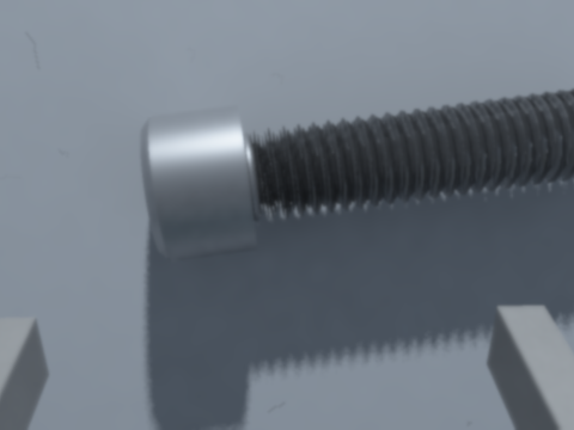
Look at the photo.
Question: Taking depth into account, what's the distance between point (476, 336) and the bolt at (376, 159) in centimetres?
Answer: 5.6

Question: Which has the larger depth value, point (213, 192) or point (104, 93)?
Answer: point (104, 93)

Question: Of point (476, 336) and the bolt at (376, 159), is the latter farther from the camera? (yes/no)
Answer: No

